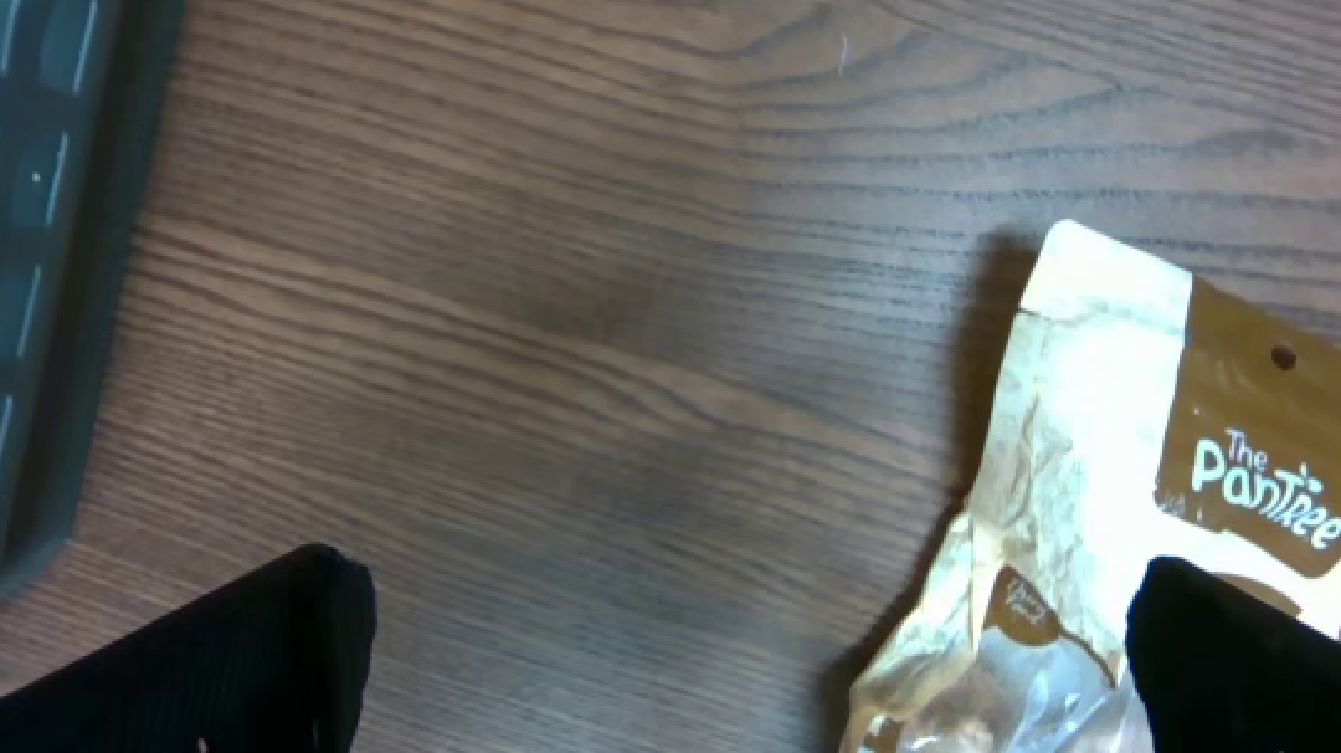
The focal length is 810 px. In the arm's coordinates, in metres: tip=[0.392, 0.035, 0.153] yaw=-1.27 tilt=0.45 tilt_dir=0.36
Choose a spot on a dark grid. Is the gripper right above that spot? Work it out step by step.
Dark grid: at (38, 115)
Spot straight below the gripper: (753, 412)
Error right in the image ≈ -0.181 m
Error up in the image ≈ 0.081 m
Image right, in the arm's axes = (cos(yaw), sin(yaw)) = (cos(-1.27), sin(-1.27)) = (0.296, -0.955)
Image up, in the arm's axes = (-sin(yaw), cos(yaw)) = (0.955, 0.296)
Move = error right × image right + error up × image up = -0.181 × (0.296, -0.955) + 0.081 × (0.955, 0.296) = (0.024, 0.197) m
New position = tip + move = (0.392, 0.035) + (0.024, 0.197) = (0.416, 0.232) m
Length of the move = √(0.024² + 0.197²) = 0.198 m
Lined up (within 0.02 m)? 0.198 ≥ 0.02, so no
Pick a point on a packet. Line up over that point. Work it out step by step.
Packet: at (1203, 441)
Spot straight below the gripper: (753, 412)
Error right in the image ≈ 0.115 m
Error up in the image ≈ 0.000 m
Image right, in the arm's axes = (cos(yaw), sin(yaw)) = (cos(-1.27), sin(-1.27)) = (0.296, -0.955)
Image up, in the arm's axes = (-sin(yaw), cos(yaw)) = (0.955, 0.296)
Move = error right × image right + error up × image up = 0.115 × (0.296, -0.955) + 0.000 × (0.955, 0.296) = (0.034, -0.110) m
New position = tip + move = (0.392, 0.035) + (0.034, -0.110) = (0.426, -0.075) m
Length of the move = √(0.034² + (-0.110)²) = 0.115 m
Lined up before moving (within 0.02 m)? 0.115 ≥ 0.02, so no
